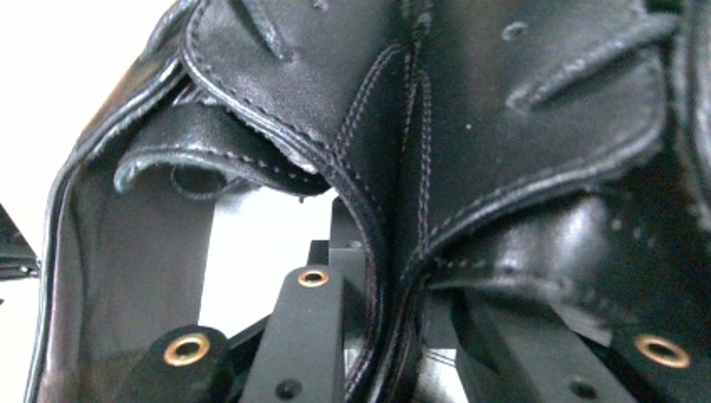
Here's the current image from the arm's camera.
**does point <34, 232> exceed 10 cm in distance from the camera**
yes

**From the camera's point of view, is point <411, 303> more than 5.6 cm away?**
yes

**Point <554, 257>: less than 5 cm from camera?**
no

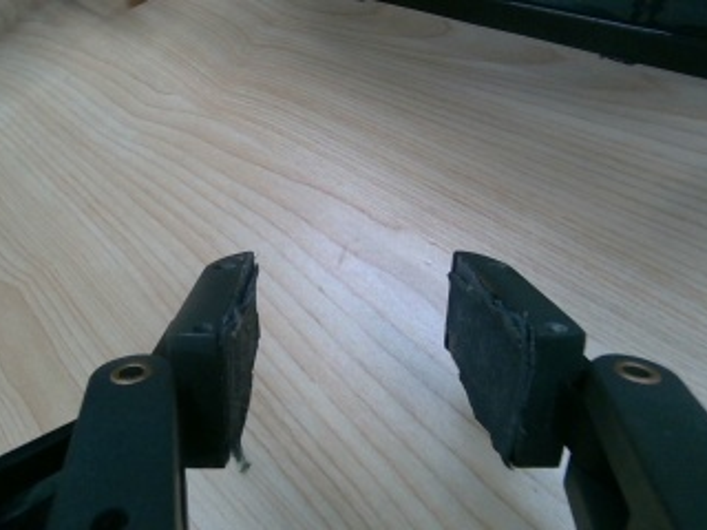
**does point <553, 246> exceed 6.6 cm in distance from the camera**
yes

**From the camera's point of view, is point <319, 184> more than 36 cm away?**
no

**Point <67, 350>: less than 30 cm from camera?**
yes

